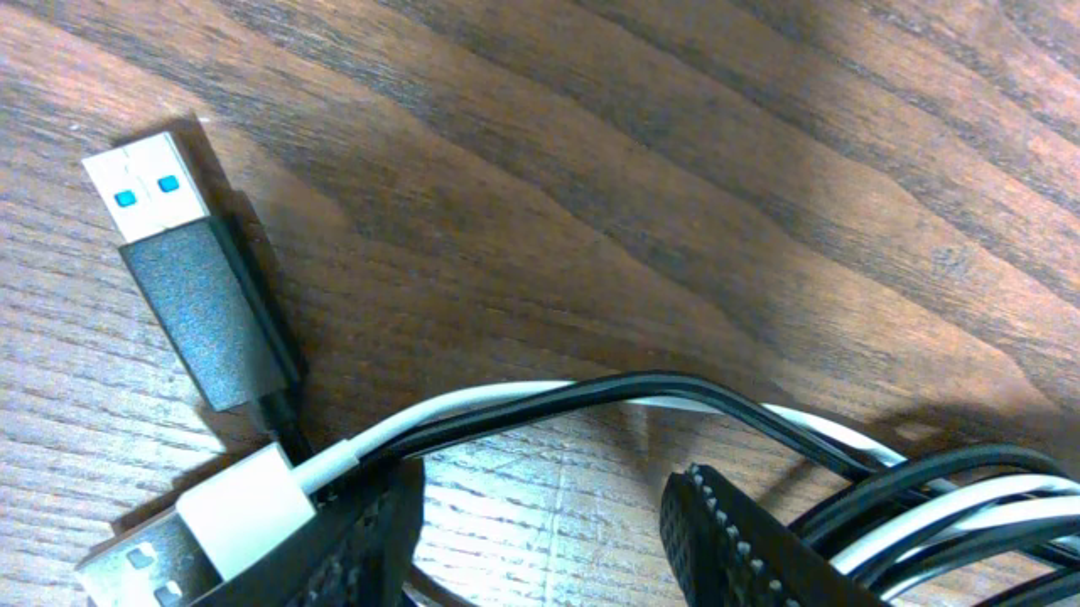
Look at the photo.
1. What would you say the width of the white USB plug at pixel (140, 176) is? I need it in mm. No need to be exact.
12 millimetres.
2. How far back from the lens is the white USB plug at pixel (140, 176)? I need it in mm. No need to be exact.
76 millimetres.
